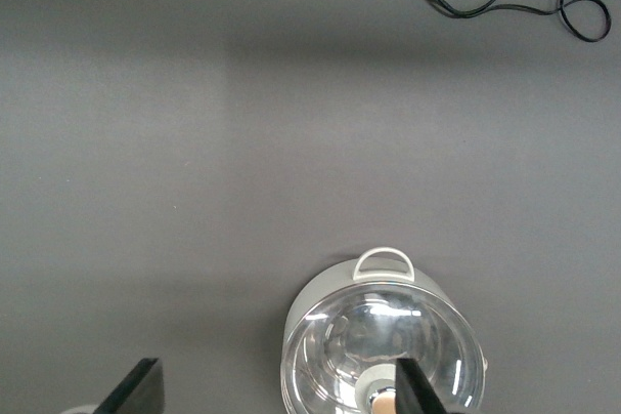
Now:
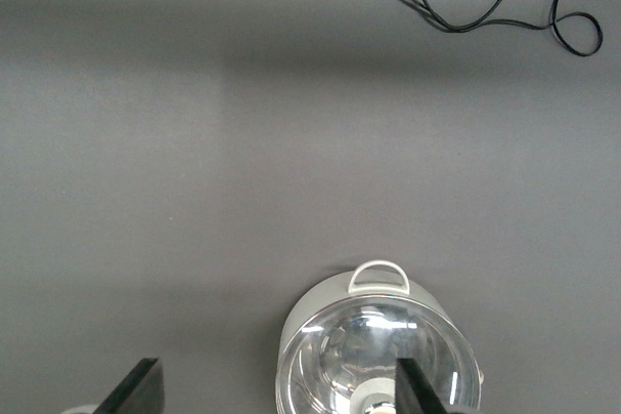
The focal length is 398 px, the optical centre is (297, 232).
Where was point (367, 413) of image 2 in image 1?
[372, 399]
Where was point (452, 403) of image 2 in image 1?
[456, 391]
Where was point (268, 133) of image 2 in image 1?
[272, 121]
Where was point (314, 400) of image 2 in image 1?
[318, 387]
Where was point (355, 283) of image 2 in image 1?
[360, 270]
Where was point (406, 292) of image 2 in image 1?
[411, 279]
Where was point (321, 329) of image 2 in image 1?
[326, 316]
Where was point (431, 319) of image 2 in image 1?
[435, 306]
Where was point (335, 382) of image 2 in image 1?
[339, 370]
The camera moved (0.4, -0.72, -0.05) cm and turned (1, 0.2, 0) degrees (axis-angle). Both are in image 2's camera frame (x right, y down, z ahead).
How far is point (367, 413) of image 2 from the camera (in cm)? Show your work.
In image 1: (372, 399)
Lens distortion: small
Corrected for the turn = (372, 399) rotated by (-1, -0.2, 0) degrees = (371, 407)
Parallax in y = 407 - 413 = -6 px, too small to triangulate
Depth: about 41.2 cm
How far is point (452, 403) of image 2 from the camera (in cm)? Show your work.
In image 1: (456, 391)
Lens distortion: small
Corrected for the turn = (456, 391) rotated by (-1, -0.2, 0) degrees = (456, 399)
Parallax in x = 456 - 452 = 4 px, too small to triangulate
Depth: about 51.9 cm
